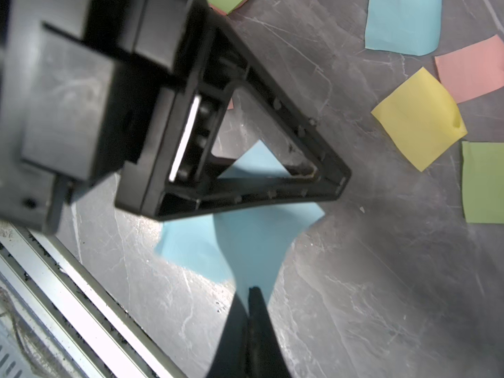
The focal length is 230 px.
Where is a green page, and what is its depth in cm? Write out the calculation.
Position in the image: (500, 166)
Edges: (501, 223), (502, 143)
Apparent size = √((502 − 501)² + (223 − 143)²) = 80 px
Real size ≈ 7.3 cm
Distance from the camera = focal length × real size / apparent size = 230 × 7.3 / 80 = 21.0 cm
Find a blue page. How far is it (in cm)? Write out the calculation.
Position in the image: (403, 27)
Edges: (368, 15), (440, 18)
Apparent size = √((440 − 368)² + (18 − 15)²) = 72 px
Real size ≈ 7.5 cm
Distance from the camera = focal length × real size / apparent size = 230 × 7.5 / 72 = 24.0 cm
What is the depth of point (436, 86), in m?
0.24
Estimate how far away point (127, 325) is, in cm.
24.5
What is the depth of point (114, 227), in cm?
25.9
